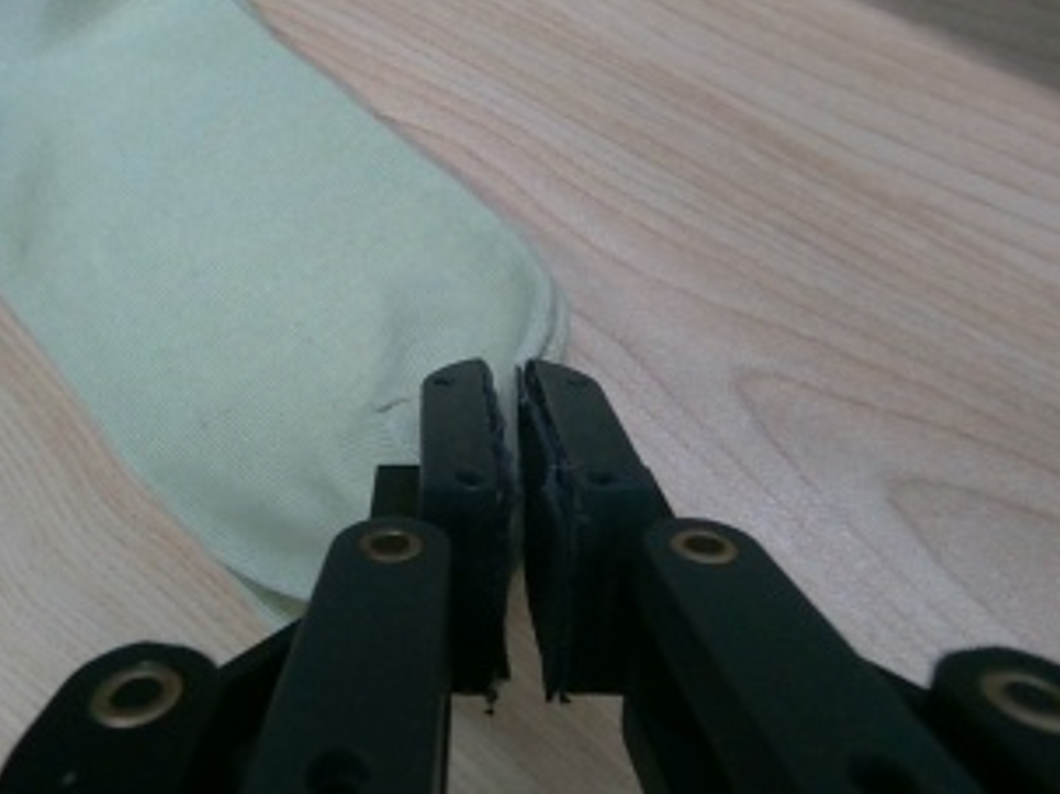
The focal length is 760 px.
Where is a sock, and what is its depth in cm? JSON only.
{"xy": [246, 267], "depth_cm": 13.7}
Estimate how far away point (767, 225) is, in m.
0.136
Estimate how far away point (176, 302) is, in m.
0.138
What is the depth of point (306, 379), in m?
0.126
